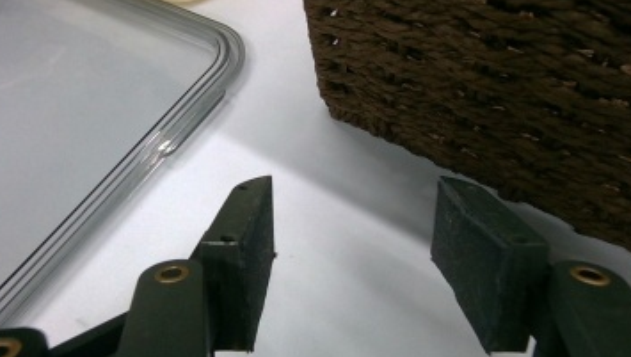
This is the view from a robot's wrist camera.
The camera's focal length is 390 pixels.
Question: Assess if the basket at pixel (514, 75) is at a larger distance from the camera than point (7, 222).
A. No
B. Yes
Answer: A

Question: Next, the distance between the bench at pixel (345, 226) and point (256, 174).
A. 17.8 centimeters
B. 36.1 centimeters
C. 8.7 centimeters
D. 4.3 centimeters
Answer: D

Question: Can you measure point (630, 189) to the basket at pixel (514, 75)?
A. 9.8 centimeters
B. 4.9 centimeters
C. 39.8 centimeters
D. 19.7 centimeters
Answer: B

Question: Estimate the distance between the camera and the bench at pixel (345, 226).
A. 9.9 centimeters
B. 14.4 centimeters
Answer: B

